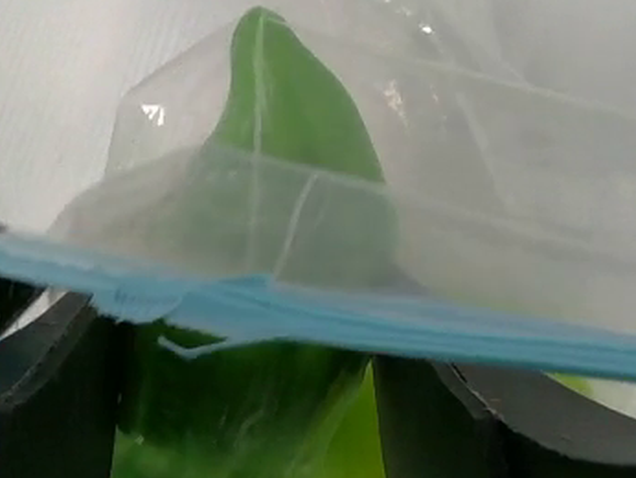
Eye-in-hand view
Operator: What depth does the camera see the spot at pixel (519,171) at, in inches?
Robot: 10 inches.
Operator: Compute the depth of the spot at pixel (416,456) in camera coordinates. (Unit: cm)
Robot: 11 centimetres.
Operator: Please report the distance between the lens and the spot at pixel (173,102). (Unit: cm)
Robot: 29 centimetres.
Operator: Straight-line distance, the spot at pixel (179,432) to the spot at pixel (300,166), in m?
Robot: 0.05 metres.
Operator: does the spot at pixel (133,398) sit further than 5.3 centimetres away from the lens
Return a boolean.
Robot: True
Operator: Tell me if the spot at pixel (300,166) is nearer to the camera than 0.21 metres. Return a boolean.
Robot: True
